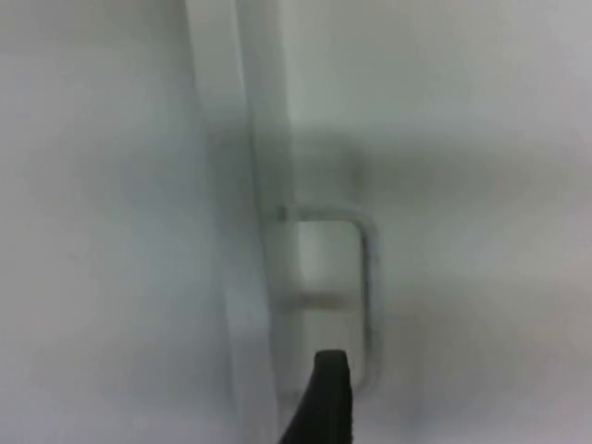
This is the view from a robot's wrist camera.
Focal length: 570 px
distance the spot at pixel (522,227) to the spot at pixel (180,286) (centimeters) ... 13.2
viewer distance to the spot at pixel (180,286) (centimeters) ... 23.3
3D distance between the spot at pixel (387,76) and the spot at pixel (417,231) (centimeters) ... 5.5
sensor-to-spot at pixel (522,227) distance (centimeters) ... 19.5
lens-to-spot at pixel (521,112) distance (centimeters) ... 18.6
camera-to-spot at pixel (387,76) distance (centimeters) ... 19.3
the spot at pixel (573,73) observed depth (centimeters) ... 17.9
